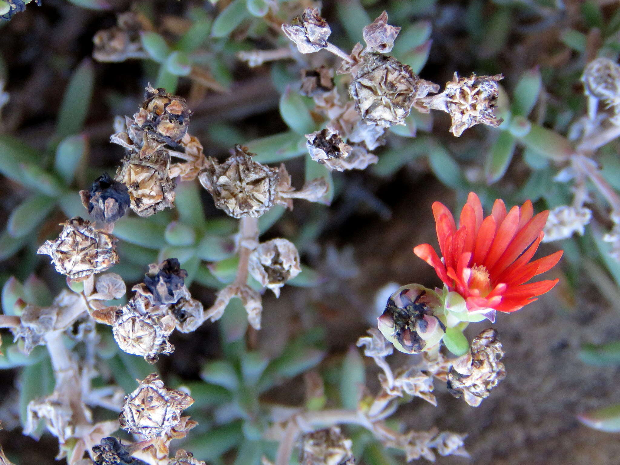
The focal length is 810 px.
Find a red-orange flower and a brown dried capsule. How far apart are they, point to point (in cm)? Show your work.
Red-orange flower: pixel (490, 254), depth ~ 12.0 cm
Brown dried capsule: pixel (386, 90), depth ~ 11.1 cm
Offset across the image ~ 2.8 cm
Depth offset = 12.0 - 11.1 = 0.9 cm
Total distance = sqrt(offset across the image**2 + depth offset**2) = sqrt(2.8**2 + 0.9**2) = 2.9 cm
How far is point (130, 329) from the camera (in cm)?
11.2
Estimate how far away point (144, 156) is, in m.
0.11
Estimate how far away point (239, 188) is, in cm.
11.6
